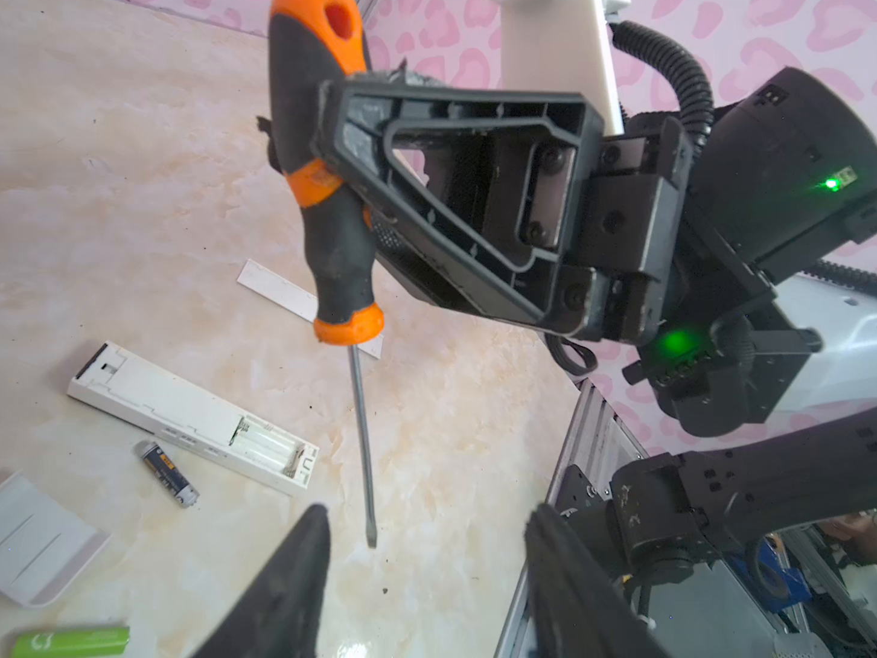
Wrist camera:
Compute the left/right, up/down and forward/back components of the move to the orange-and-black screwdriver, in the hand frame. Report lengths in cm.
left by 2.2, then up by 9.8, then forward by 4.1

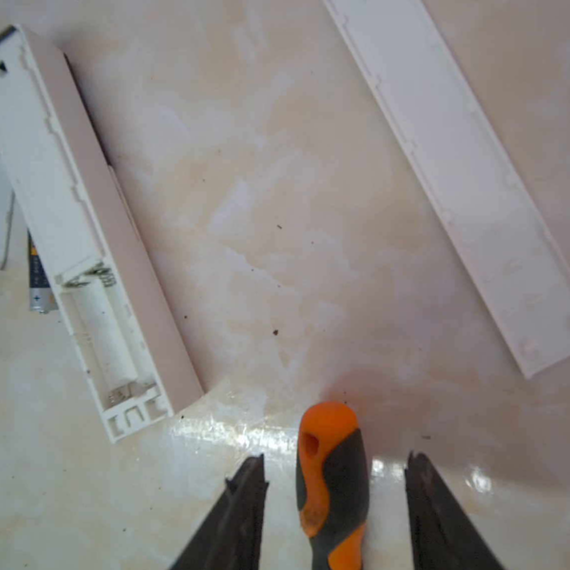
Compute the left/right, up/down and forward/back components of the move to the long white cover strip located at (532, 294), in the hand frame. Report lengths in cm.
right by 7.1, then up by 3.2, then forward by 4.0

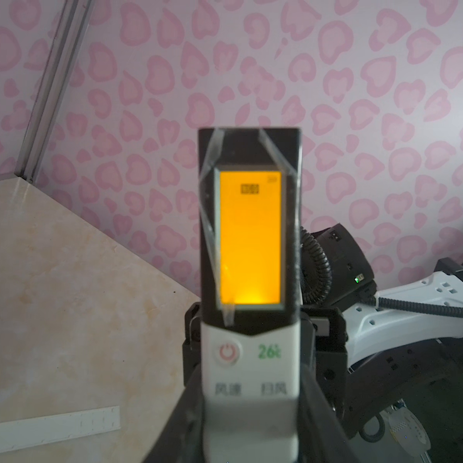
Compute the left/right, up/down and forward/back components of the move to the white strip located at (9, 436), in the hand frame. Report lengths in cm.
left by 27.1, then down by 23.9, then forward by 10.6

